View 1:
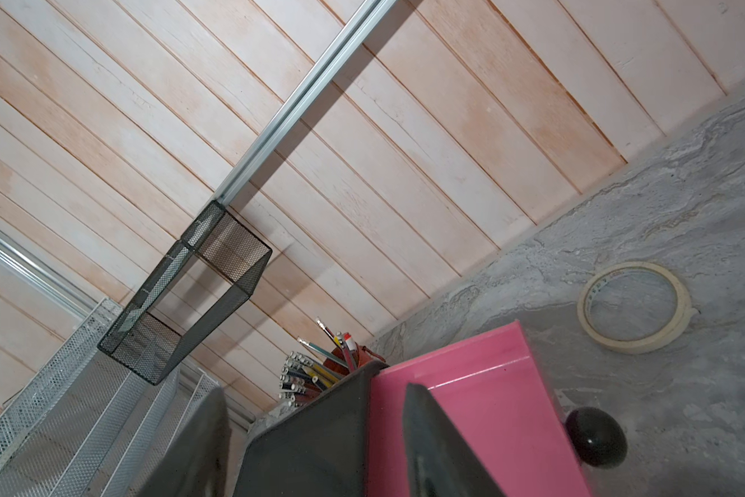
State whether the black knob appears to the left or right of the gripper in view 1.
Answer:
Right
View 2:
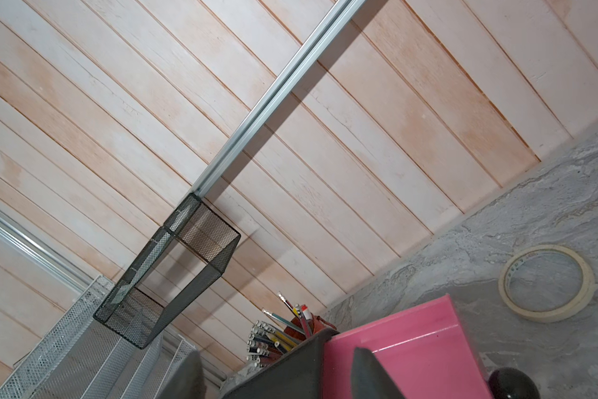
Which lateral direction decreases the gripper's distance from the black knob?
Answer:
Right
